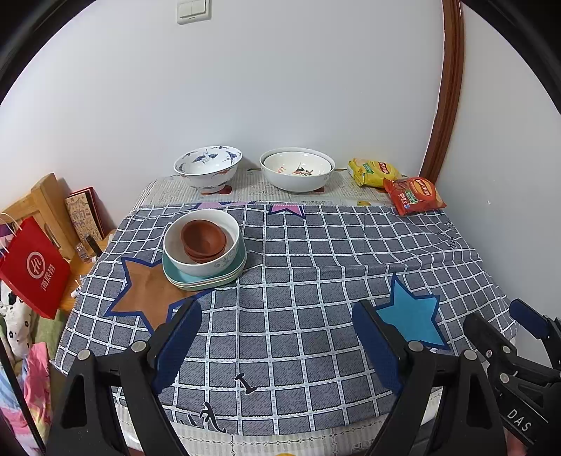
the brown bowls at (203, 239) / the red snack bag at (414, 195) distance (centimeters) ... 51.5
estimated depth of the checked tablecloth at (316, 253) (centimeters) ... 39.5
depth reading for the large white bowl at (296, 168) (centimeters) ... 60.8
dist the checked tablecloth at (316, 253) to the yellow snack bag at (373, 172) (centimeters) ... 34.5
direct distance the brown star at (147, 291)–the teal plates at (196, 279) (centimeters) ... 9.8
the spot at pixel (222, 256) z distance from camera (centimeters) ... 29.2
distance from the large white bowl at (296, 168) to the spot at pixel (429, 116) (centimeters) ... 55.0
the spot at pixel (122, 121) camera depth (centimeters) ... 45.7
